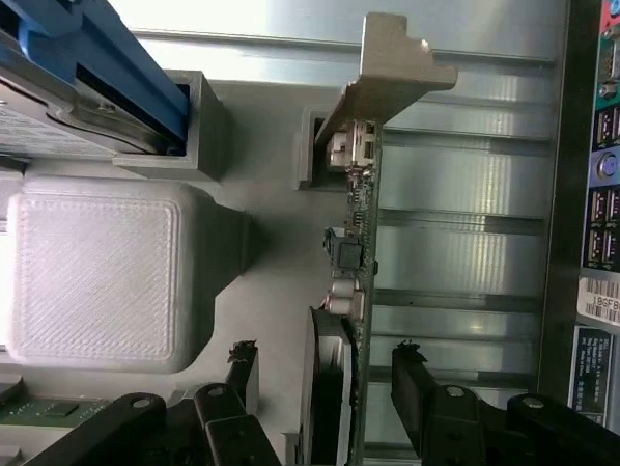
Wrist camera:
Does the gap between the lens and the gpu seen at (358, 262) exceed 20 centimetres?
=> no
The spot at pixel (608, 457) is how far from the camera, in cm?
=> around 7.7 centimetres
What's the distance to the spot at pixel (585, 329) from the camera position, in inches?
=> around 7.5 inches
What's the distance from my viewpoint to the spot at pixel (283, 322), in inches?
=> around 7.8 inches
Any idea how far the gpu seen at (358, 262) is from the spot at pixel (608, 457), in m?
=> around 0.072 metres
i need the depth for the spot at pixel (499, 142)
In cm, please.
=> around 20.2 centimetres
